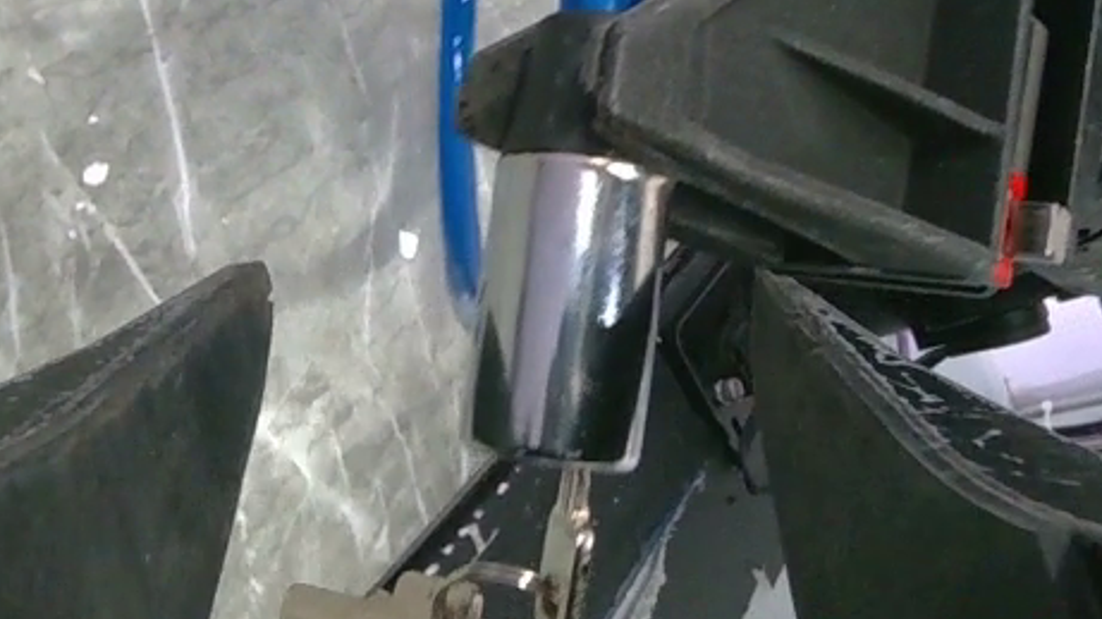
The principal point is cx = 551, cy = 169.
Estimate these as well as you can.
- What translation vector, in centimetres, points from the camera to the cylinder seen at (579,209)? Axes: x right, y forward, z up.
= (0.4, 13.2, -0.5)
